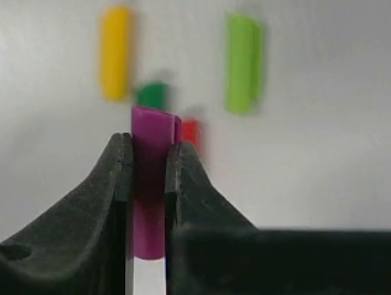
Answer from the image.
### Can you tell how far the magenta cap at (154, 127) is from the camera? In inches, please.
Maybe 5.6 inches.

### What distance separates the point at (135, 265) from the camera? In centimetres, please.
I'd say 25.3 centimetres.

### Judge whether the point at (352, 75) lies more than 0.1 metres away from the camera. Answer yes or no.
yes

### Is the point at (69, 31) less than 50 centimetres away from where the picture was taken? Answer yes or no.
yes

